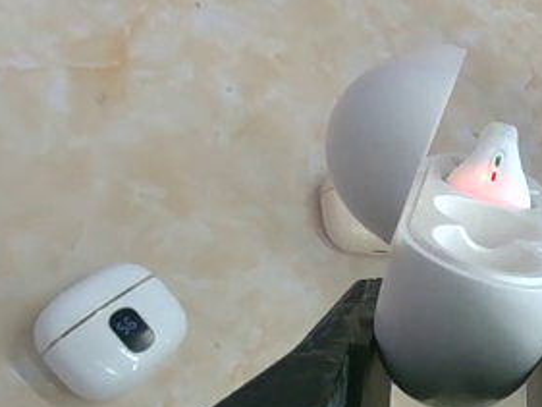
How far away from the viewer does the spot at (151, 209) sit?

about 40 cm

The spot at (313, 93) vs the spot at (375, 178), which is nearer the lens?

the spot at (375, 178)

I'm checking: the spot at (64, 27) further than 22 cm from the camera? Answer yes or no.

yes

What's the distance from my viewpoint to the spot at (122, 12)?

about 45 cm

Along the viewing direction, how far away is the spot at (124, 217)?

about 39 cm

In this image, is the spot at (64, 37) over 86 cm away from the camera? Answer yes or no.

no

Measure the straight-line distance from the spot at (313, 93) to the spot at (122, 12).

about 11 cm

